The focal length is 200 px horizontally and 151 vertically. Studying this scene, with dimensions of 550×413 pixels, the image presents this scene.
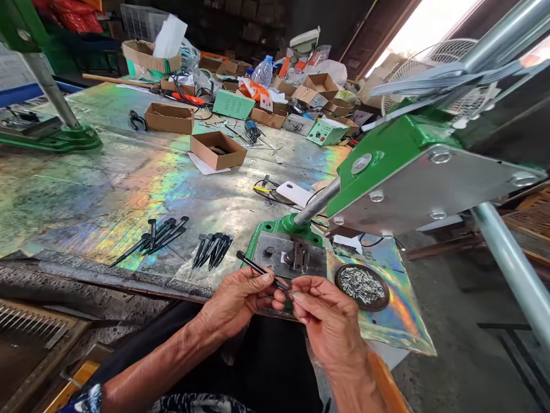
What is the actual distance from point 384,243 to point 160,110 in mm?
918

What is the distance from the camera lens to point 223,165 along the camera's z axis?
22.81 inches

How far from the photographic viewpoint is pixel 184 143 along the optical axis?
0.634m

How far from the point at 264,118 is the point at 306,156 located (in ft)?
0.966

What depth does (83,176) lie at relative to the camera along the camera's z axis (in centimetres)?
42.8

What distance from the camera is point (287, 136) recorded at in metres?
0.895

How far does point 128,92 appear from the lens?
2.446ft

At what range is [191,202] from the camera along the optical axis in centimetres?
47.5

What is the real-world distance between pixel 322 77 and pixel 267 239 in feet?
3.946

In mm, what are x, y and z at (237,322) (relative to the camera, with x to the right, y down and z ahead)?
(-44, 179, 225)

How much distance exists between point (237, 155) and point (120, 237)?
426 mm

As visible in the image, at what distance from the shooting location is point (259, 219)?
1.674 ft

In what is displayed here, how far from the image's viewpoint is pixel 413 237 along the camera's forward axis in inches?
61.18

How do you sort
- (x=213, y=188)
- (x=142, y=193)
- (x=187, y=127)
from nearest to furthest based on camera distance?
(x=142, y=193), (x=213, y=188), (x=187, y=127)

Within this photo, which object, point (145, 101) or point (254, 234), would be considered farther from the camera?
point (145, 101)

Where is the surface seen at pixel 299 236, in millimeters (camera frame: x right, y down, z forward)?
(53, 93, 478)

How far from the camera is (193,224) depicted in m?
0.441

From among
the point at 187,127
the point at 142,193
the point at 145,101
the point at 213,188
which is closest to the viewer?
the point at 142,193

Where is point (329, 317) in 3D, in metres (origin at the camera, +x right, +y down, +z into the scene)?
(0.054, 0.154, 0.218)

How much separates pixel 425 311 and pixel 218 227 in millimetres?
1443

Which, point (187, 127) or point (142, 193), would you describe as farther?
point (187, 127)

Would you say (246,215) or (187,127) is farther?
(187,127)

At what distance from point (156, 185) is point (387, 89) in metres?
0.502
